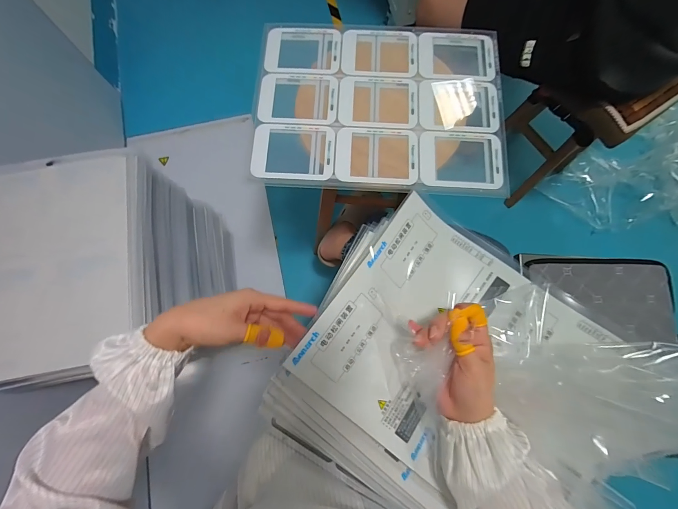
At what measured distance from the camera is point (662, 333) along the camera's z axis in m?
0.570

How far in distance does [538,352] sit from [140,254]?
65.1cm

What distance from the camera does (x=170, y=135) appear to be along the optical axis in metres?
1.236

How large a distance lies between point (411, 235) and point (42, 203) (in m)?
0.647

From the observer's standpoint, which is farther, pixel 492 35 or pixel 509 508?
pixel 492 35

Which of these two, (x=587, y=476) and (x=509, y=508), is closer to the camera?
(x=509, y=508)

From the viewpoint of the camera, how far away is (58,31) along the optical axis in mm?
990

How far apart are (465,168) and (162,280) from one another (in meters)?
0.723

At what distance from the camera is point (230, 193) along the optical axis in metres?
1.097

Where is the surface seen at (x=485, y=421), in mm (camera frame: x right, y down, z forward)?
(148, 169, 305)

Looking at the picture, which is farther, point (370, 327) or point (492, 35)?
point (492, 35)

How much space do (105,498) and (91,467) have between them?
3.2cm

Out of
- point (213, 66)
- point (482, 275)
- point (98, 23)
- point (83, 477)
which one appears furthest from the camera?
point (213, 66)

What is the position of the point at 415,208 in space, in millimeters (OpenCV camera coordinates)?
(103, -62, 406)

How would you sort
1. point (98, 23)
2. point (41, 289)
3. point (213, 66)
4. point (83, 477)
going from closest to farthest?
point (83, 477) < point (41, 289) < point (98, 23) < point (213, 66)

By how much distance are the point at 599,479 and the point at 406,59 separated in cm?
65.9

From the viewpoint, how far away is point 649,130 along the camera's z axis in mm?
1176

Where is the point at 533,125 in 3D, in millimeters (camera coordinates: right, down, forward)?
(588, -390, 911)

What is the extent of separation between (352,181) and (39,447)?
467 mm

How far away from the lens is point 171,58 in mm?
1658

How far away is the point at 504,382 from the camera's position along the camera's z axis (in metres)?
0.385

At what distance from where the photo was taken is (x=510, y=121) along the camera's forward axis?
0.960 m

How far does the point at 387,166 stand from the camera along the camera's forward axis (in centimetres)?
48.9
